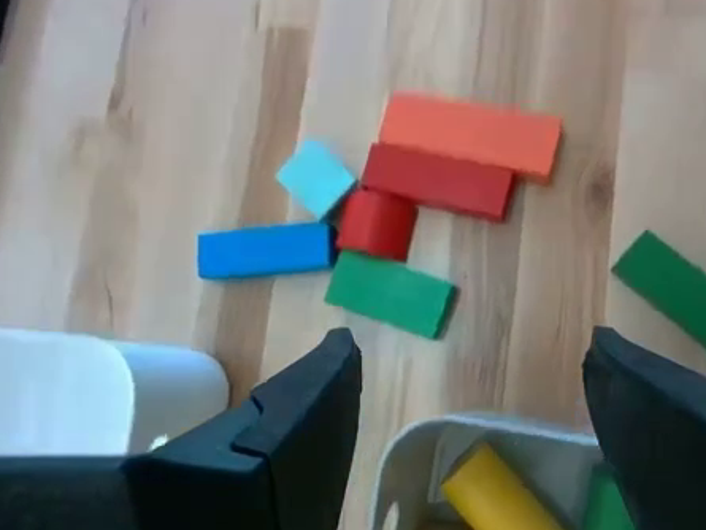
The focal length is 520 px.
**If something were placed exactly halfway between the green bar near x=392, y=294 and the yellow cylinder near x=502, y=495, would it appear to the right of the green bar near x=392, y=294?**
yes

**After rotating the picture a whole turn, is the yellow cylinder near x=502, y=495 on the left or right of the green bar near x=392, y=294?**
right

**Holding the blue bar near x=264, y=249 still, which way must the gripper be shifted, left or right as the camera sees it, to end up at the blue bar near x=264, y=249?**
left

